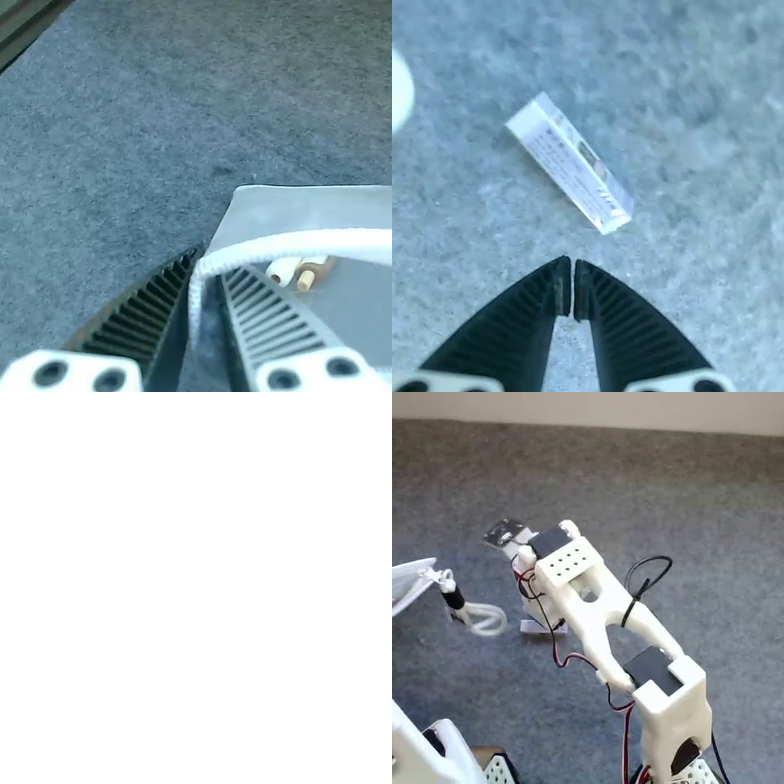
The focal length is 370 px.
In this picture, how far from the camera is the spot at x=48, y=159?

334 millimetres

Tell me the distance between the camera and the spot at x=262, y=359.

81 millimetres

Let me know the depth of the spot at x=85, y=31.

390 millimetres

Which is the far one, the spot at x=62, y=163 or the spot at x=14, y=336?

the spot at x=62, y=163

Which has the larger depth value, the spot at x=25, y=72 or the spot at x=48, y=311?

the spot at x=25, y=72

